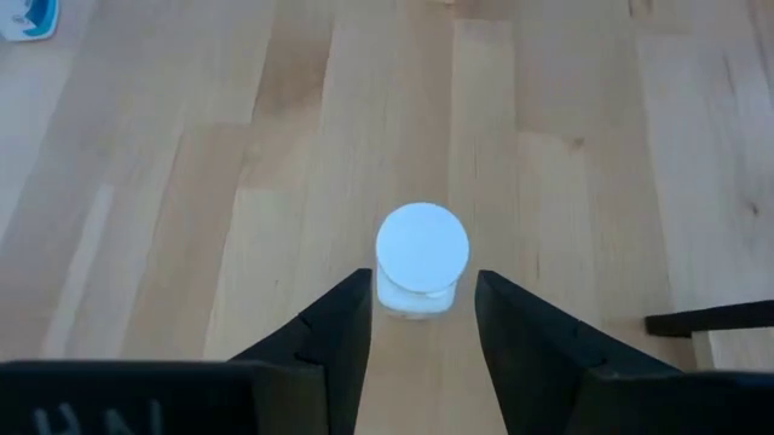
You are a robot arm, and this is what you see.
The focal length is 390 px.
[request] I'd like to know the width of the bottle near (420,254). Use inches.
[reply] About 1.5 inches, judging by the image.
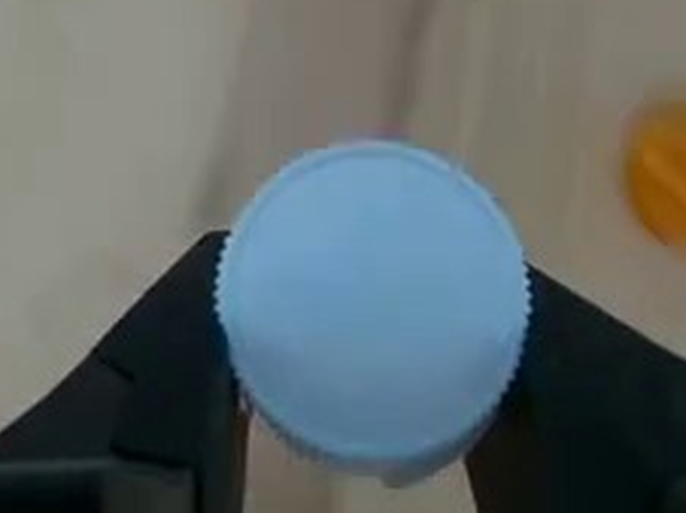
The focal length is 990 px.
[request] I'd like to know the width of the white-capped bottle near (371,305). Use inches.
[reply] About 1.0 inches, judging by the image.
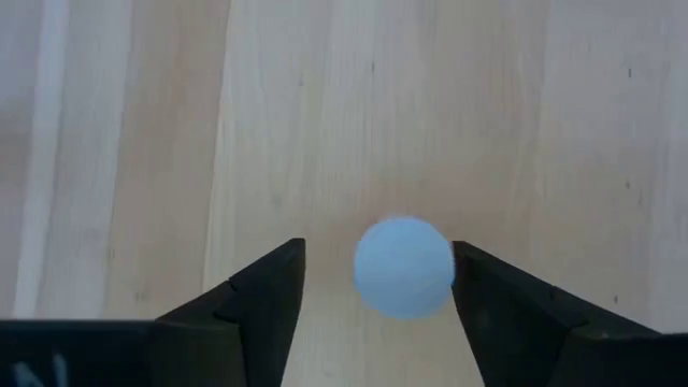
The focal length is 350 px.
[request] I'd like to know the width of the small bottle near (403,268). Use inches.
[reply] About 1.0 inches, judging by the image.
